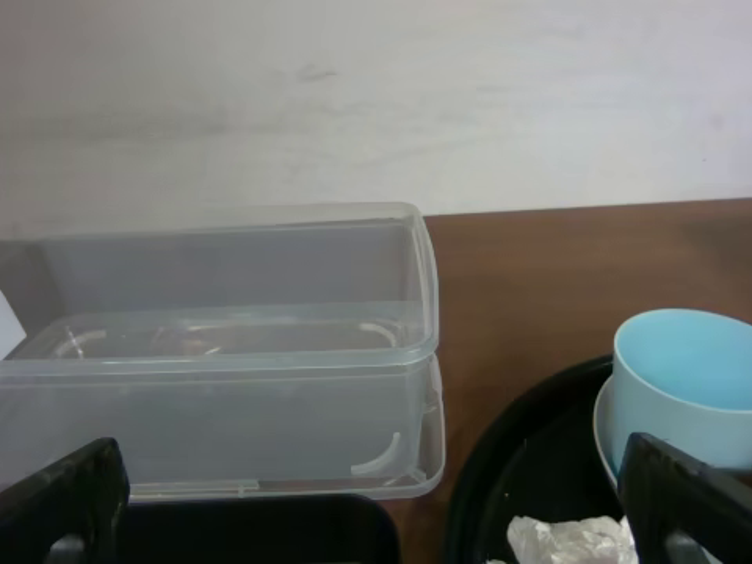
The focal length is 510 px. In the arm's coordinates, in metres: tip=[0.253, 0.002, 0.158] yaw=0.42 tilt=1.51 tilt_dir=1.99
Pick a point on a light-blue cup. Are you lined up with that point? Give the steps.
Light-blue cup: at (708, 378)
Going straight down, the gripper lands: below the image
Gap right in the image ≈ 0.171 m
Gap up in the image ≈ 0.140 m
Image right, in the arm's axes = (cos(yaw), sin(yaw)) = (cos(0.42), sin(0.42)) = (0.913, 0.408)
Image up, in the arm's axes = (-sin(yaw), cos(yaw)) = (-0.408, 0.913)
Move = gap right * image right + gap up * image up = 0.171 * (0.913, 0.408) + 0.140 * (-0.408, 0.913) = (0.099, 0.198) m
Target = tip + move = (0.253, 0.002) + (0.099, 0.198) = (0.352, 0.200) m
Length of the move = sqrt(0.099^2 + 0.198^2) = 0.221 m
Lined up (within 0.02 m)? 0.221 >= 0.02, so no
